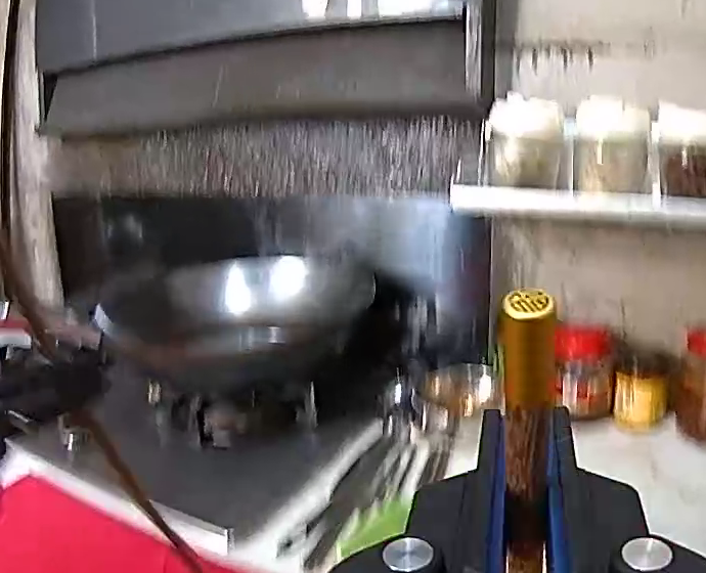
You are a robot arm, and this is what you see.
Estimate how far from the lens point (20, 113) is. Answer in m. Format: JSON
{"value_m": 1.242}
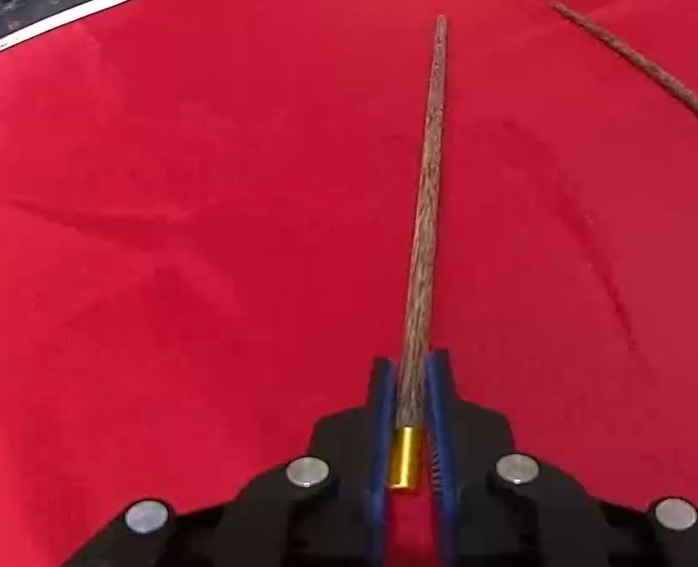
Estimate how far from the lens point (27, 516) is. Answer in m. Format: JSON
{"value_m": 0.120}
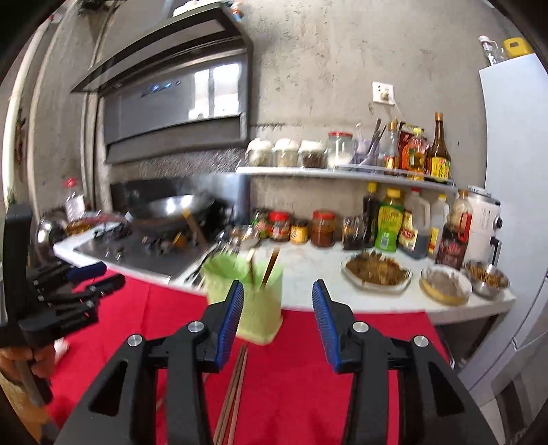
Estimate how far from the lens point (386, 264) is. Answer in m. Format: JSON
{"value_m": 0.586}
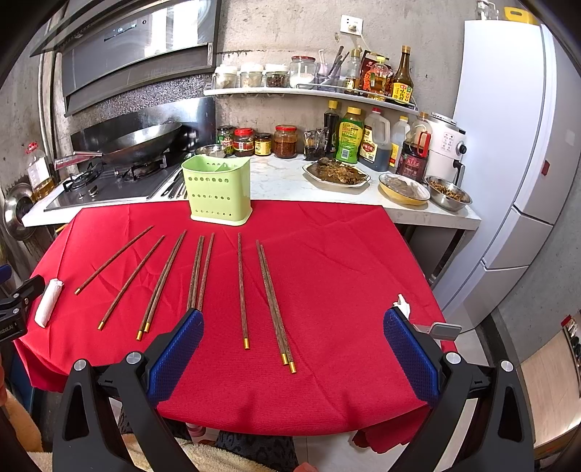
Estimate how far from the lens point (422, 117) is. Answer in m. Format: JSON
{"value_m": 0.612}
